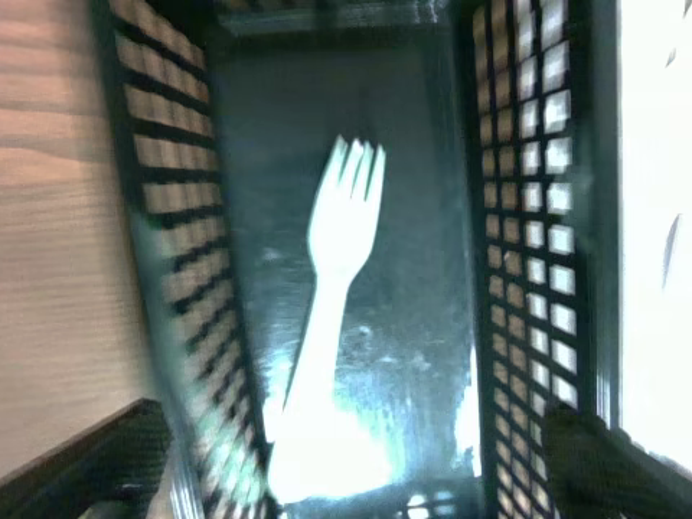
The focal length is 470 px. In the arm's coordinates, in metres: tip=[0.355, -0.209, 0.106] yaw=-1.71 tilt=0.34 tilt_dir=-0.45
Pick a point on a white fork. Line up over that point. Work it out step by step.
White fork: at (345, 247)
Spot straight below the gripper: (320, 304)
Offset right in the picture ≈ 0.011 m
Offset up in the picture ≈ 0.026 m
Picture right, in the arm's axes = (cos(yaw), sin(yaw)) = (cos(-1.71), sin(-1.71)) = (-0.139, -0.990)
Picture up, in the arm's axes = (-sin(yaw), cos(yaw)) = (0.990, -0.139)
Move = offset right × picture right + offset up × picture up = 0.011 × (-0.139, -0.990) + 0.026 × (0.990, -0.139) = (0.024, -0.015) m
Goal = tip + move = (0.355, -0.209) + (0.024, -0.015) = (0.379, -0.224) m
Length of the move = √(0.024² + (-0.015)²) = 0.028 m
Lined up to begin with (within 0.02 m)? 0.028 ≥ 0.02, so no
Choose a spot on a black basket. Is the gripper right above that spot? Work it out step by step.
Black basket: at (159, 216)
Spot straight below the gripper: (320, 304)
Offset right in the picture ≈ -0.047 m
Offset up in the picture ≈ 0.041 m
Picture right, in the arm's axes = (cos(yaw), sin(yaw)) = (cos(-1.71), sin(-1.71)) = (-0.139, -0.990)
Picture up, in the arm's axes = (-sin(yaw), cos(yaw)) = (0.990, -0.139)
Move = offset right × picture right + offset up × picture up = -0.047 × (-0.139, -0.990) + 0.041 × (0.990, -0.139) = (0.047, 0.041) m
Goal = tip + move = (0.355, -0.209) + (0.047, 0.041) = (0.402, -0.168) m
Length of the move = √(0.047² + 0.041²) = 0.062 m
Lined up (within 0.02 m)? 0.062 ≥ 0.02, so no
